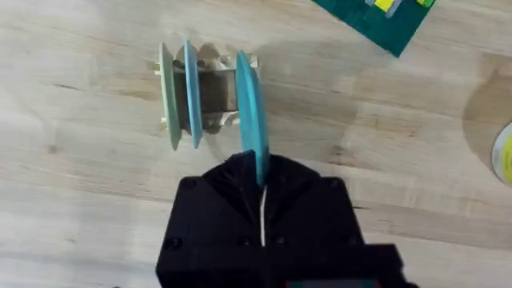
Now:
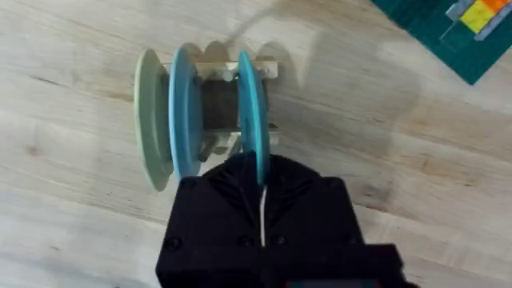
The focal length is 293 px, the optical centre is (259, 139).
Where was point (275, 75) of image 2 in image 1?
[256, 65]
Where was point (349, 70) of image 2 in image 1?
[308, 55]
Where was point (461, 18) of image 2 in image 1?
[374, 3]
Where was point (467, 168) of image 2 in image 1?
[408, 122]
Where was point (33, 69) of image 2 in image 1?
[55, 78]
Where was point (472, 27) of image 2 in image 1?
[383, 9]
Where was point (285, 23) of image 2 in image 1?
[256, 24]
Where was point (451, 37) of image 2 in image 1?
[377, 24]
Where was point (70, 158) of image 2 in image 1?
[87, 152]
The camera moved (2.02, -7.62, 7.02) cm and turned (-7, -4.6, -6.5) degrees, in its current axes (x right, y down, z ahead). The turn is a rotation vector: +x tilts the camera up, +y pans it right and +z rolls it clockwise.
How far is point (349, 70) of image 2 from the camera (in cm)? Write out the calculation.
Match in image 1: (308, 55)
Lens distortion: small
With the camera's turn undone = (308, 55) rotated by (7, 4.6, 6.5) degrees = (347, 21)
Parallax in y = 21 - 70 = -49 px
Pixels from centre = 21 - 139 = -118 px
Depth = (focal length * move down - pixels from centre * move ahead) / parallax = (293 * (-7.62) - (-118) * 7.02) / (-49) = (-2232.66 - (-828.36)) / (-49) = -1404.3 / (-49) = 28.7 cm
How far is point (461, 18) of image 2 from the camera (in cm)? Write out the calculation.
Match in image 1: (374, 3)
Lens distortion: small
With the camera's turn undone = (374, 3) rotated by (7, 4.6, 6.5) degrees = (430, -33)
Parallax in y = -33 - 18 = -51 px
Pixels from centre = -33 - 139 = -172 px
Depth = (focal length * move down - pixels from centre * move ahead) / parallax = (293 * (-7.62) - (-172) * 7.02) / (-51) = (-2232.66 - (-1207.44)) / (-51) = -1025.22 / (-51) = 20.1 cm
